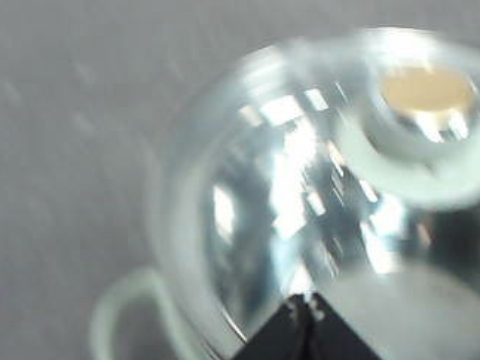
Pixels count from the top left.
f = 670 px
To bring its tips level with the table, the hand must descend 25.6 cm.
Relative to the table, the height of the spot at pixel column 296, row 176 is 10.9 cm.
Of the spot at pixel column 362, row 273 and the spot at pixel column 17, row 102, the spot at pixel column 17, row 102 is lower.
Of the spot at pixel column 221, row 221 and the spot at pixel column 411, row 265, the spot at pixel column 411, row 265 is lower.
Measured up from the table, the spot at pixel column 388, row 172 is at 17.6 cm.
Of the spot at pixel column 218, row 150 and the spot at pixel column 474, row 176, the spot at pixel column 474, row 176 is higher.
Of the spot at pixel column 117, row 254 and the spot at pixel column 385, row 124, the spot at pixel column 385, row 124 is higher.
